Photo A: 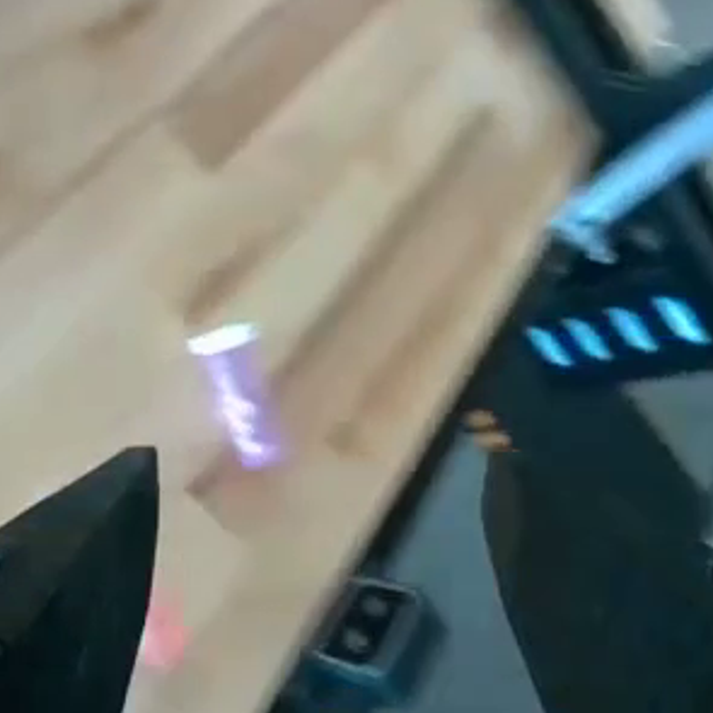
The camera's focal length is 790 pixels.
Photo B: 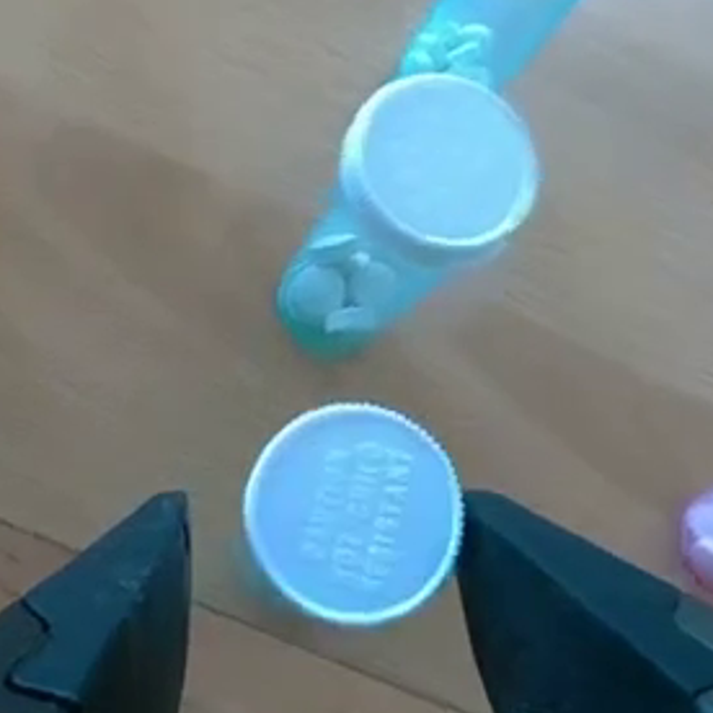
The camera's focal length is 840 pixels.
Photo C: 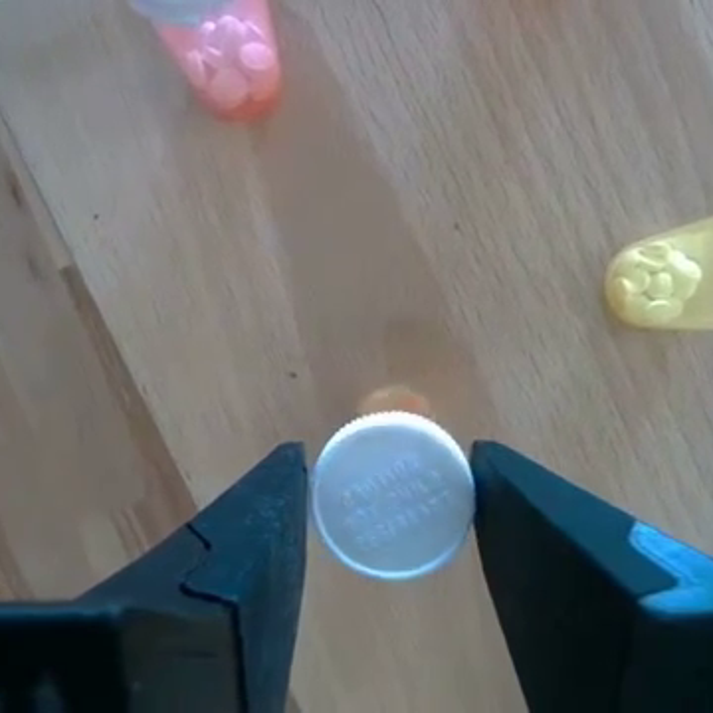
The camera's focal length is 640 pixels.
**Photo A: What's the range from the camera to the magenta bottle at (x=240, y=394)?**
37.2 centimetres.

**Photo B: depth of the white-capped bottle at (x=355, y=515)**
9.6 centimetres.

